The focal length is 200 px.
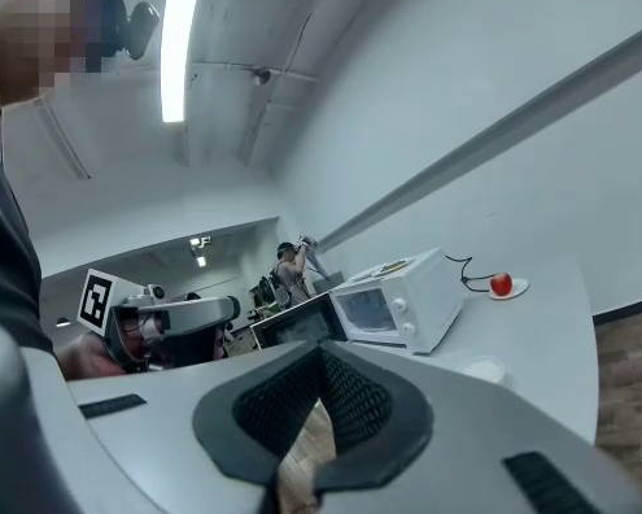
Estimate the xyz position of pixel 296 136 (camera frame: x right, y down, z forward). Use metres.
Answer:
(-0.334, -1.601, 2.352)

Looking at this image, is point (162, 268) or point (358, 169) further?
point (162, 268)

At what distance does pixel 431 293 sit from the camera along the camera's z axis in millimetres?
541

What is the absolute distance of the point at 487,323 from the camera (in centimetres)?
47.5

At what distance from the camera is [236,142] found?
2.589 m

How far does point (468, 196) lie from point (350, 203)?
1.114 m

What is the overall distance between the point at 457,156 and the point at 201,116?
274.9 centimetres

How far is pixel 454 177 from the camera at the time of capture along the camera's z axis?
1222mm

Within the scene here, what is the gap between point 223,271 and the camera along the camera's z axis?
18.963ft

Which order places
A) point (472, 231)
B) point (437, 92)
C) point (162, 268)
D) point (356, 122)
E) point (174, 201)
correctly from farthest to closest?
point (162, 268)
point (174, 201)
point (356, 122)
point (472, 231)
point (437, 92)

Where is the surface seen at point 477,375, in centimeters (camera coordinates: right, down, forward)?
(29.7, 23.0, 28.3)

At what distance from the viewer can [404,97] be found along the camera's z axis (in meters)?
1.166

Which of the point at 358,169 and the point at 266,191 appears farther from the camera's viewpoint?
the point at 266,191

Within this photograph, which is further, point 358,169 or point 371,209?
point 371,209

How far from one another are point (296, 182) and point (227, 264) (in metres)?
4.317

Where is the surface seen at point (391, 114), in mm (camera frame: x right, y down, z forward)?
(562, -1137, 1305)

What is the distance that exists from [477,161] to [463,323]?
1179 mm

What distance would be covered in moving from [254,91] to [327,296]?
8.232ft

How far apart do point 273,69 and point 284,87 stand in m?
0.309

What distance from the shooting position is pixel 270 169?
10.206 ft

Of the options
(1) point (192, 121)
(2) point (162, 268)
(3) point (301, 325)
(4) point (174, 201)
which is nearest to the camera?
(3) point (301, 325)

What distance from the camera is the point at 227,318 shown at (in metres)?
0.193

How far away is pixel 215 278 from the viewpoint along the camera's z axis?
563.1cm
